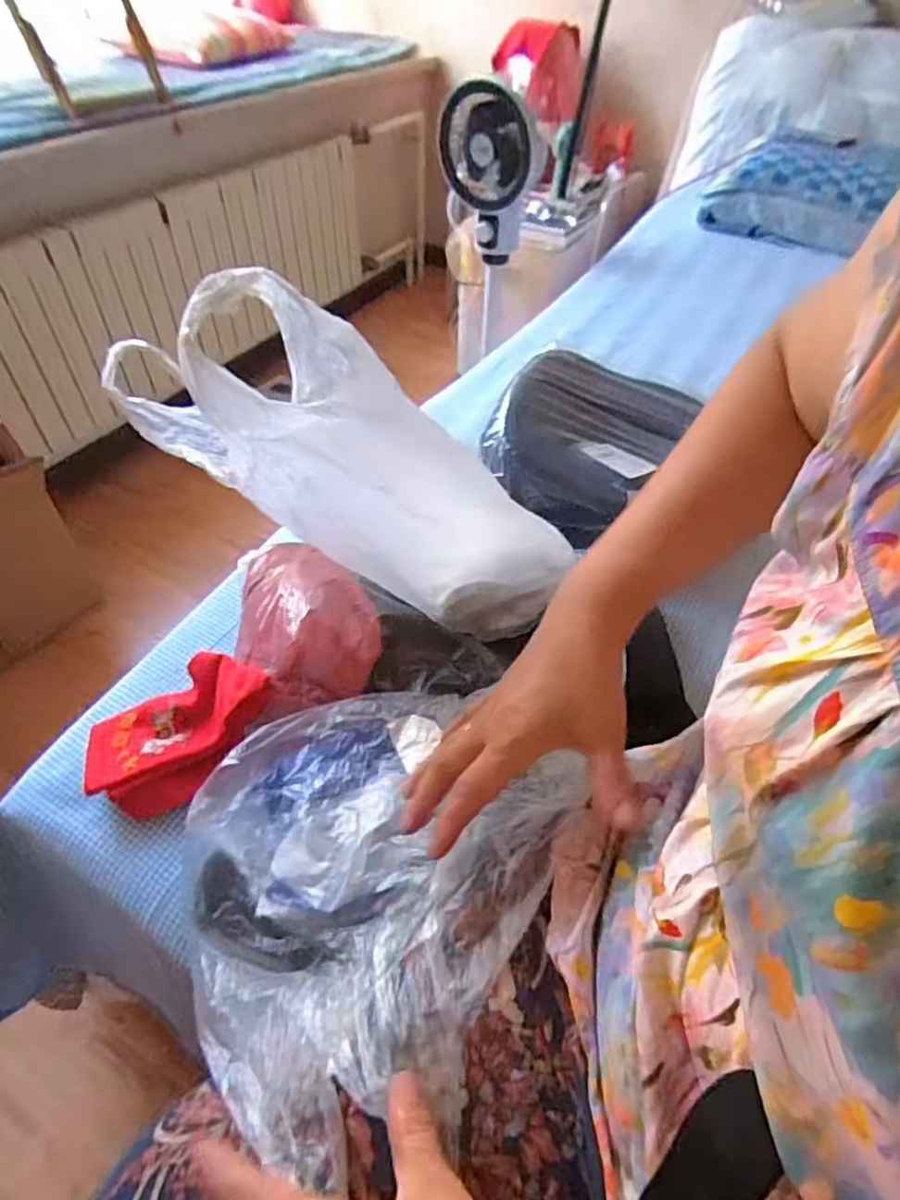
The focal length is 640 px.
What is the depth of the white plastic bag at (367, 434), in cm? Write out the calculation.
Edges: (117, 341), (537, 621)
Actual size ≈ 37.6 cm
Apparent size = sqrt((537 - 117)^2 + (621 - 341)^2) = 505 px
Depth = focal length * actual size / apparent size = 640 * 37.6 / 505 = 47.7 cm
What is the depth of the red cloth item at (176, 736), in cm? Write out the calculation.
Edges: (86, 795), (265, 670)
Actual size ≈ 17.4 cm
Apparent size = sqrt((265 - 86)^2 + (795 - 670)^2) = 218 px
Depth = focal length * actual size / apparent size = 640 * 17.4 / 218 = 51.1 cm
